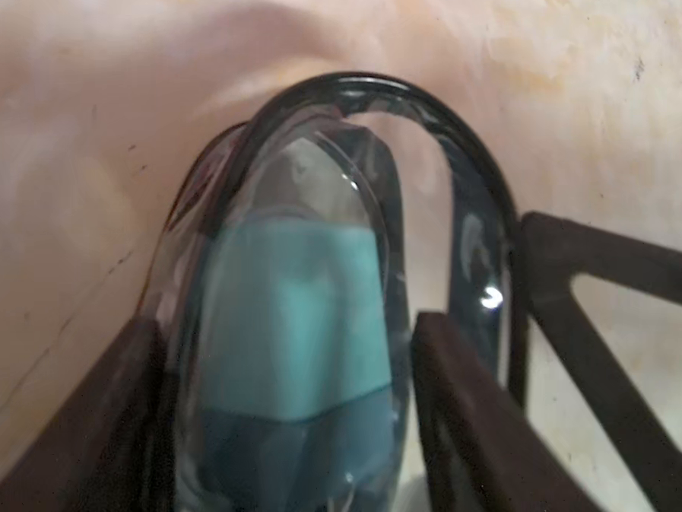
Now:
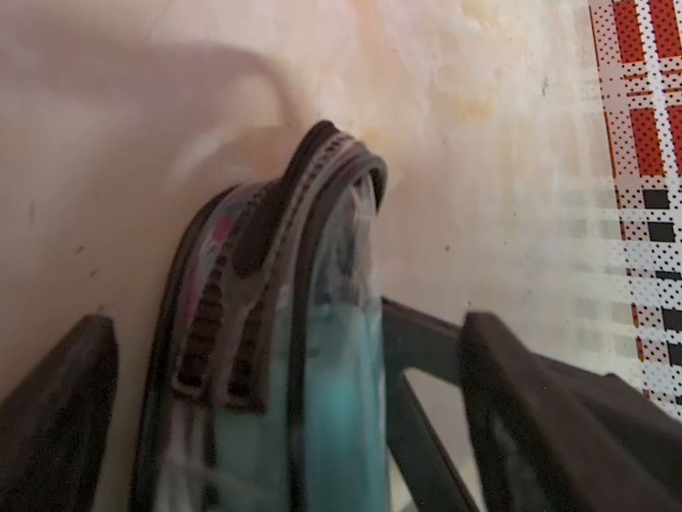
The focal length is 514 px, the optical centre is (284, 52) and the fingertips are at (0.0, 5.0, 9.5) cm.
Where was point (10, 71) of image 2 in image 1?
[77, 9]
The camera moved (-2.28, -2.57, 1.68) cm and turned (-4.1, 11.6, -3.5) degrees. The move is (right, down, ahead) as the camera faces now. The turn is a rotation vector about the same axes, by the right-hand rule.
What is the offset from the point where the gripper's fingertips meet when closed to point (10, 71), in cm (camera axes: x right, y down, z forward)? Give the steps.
In image 1: (77, 9)
Lens distortion: small
With the camera's turn undone = (77, 9) rotated by (4.1, -11.6, 3.5) degrees = (-55, -53)
Shift in y = -53 - 71 = -124 px
Pixels from centre = -53 - 52 = -105 px
Depth = (focal length × move down - pixels from centre × move ahead) / shift = (514 × (-2.57) - (-105) × 1.68) / (-124) = (-1320.98 - (-176.4)) / (-124) = -1144.58 / (-124) = 9.2 cm
Right of the camera = (x - centre x) × depth / focal length = (10 - 284) × 9.2 / 514 = -4.9 cm
Down from the camera = (y - centre y) × depth / focal length = (71 - 52) × 9.2 / 514 = 0.3 cm
From the fingertips = (right, down, depth) - fingertips = (-4.9, 0.3, 9.2) - (0.0, 5.0, 9.5) = (-4.9, -4.7, -0.3) cm
If I closed now, would that point be between the fingertips? no
